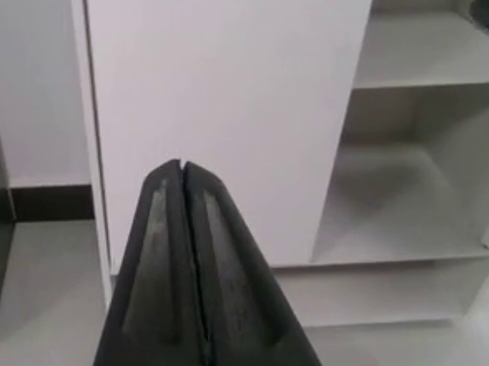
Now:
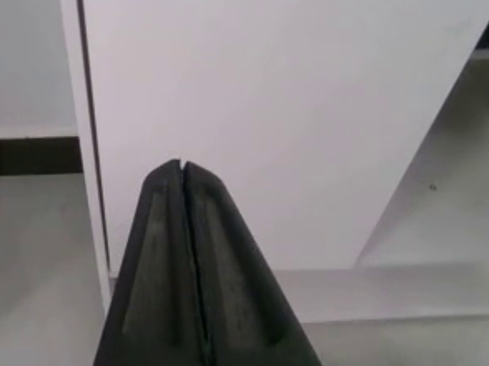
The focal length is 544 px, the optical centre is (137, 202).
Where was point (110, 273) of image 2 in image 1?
[112, 274]
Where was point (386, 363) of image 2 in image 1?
[354, 361]
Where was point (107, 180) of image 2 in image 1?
[109, 182]
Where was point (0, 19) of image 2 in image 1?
[27, 85]
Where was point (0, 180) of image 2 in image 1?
[19, 226]
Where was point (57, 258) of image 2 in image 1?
[68, 284]
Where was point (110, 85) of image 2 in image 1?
[111, 102]
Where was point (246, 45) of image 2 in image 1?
[205, 70]
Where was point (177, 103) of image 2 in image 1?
[159, 116]
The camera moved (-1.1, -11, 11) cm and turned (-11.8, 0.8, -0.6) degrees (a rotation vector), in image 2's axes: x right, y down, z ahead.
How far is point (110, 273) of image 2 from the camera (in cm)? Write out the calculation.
Match in image 1: (112, 274)
Lens distortion: small
Corrected for the turn = (112, 274) rotated by (11.8, -0.8, 0.6) degrees = (104, 161)
Disparity in y = 161 − 273 = -112 px
Pixels from centre = 161 − 202 = -41 px
Depth = (focal length × move down − pixels from centre × move ahead) ÷ disparity = (544 × (-11) − (-41) × 11) ÷ (-112) = (-5984 − (-451)) ÷ (-112) = -5533 ÷ (-112) = 49.4 cm
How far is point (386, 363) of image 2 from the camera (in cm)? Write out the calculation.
Match in image 1: (354, 361)
Lens distortion: small
Corrected for the turn = (354, 361) rotated by (11.8, -0.8, 0.6) degrees = (336, 246)
Disparity in y = 246 − 363 = -117 px
Pixels from centre = 246 − 202 = 44 px
Depth = (focal length × move down − pixels from centre × move ahead) ÷ disparity = (544 × (-11) − 44 × 11) ÷ (-117) = (-5984 − 484) ÷ (-117) = -6468 ÷ (-117) = 55.3 cm
